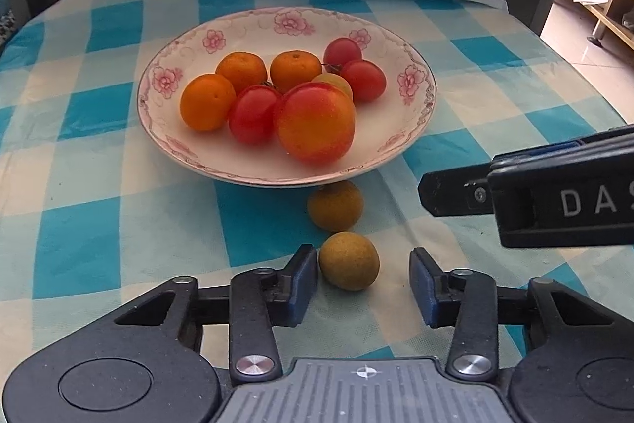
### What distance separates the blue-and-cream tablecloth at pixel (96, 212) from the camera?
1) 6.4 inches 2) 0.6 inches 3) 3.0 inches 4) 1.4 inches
1

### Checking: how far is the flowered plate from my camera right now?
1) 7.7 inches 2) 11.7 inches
1

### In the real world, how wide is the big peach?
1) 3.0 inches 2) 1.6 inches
2

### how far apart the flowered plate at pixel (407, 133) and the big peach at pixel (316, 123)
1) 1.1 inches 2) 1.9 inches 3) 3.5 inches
2

